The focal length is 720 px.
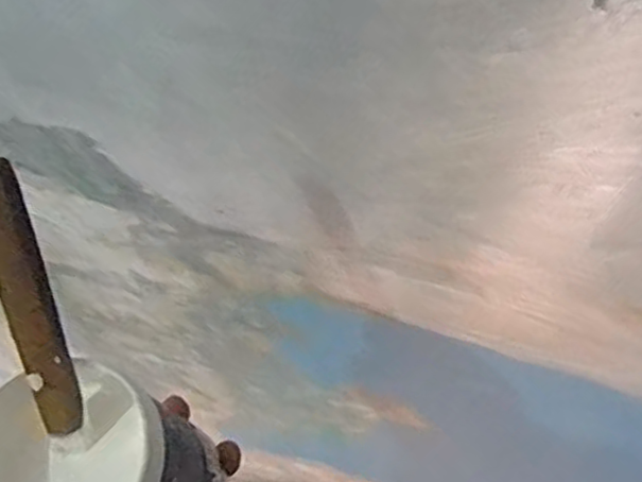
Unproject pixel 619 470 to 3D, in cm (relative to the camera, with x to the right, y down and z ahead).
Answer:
(36.7, 28.3, 86.7)

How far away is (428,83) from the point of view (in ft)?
1.192

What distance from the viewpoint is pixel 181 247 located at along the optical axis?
0.632m

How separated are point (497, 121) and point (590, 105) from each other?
0.048 m

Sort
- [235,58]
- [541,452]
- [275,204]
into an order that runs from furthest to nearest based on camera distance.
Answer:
1. [541,452]
2. [275,204]
3. [235,58]

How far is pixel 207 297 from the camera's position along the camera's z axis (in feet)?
2.358

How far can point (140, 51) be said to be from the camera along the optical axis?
432 millimetres

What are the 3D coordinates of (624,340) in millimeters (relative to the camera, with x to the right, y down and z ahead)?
(228, 75, 530)

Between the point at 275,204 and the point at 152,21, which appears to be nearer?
the point at 152,21

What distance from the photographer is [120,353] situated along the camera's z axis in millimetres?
912

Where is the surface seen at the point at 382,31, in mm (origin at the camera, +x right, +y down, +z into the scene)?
(30, -101, 344)

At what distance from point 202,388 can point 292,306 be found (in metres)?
0.327

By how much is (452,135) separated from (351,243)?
156 millimetres

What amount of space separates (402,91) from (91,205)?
33.7cm

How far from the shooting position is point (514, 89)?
1.160ft

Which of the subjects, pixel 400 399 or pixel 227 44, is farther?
pixel 400 399

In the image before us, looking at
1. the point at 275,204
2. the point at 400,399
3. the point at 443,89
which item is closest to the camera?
the point at 443,89

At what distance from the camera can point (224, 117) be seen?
45.5 centimetres

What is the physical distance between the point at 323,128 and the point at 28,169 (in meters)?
0.290

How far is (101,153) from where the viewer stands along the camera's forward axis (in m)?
0.533

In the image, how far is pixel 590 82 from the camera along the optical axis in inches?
13.21

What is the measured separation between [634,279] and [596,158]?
0.121 metres

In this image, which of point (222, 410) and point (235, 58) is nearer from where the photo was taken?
point (235, 58)
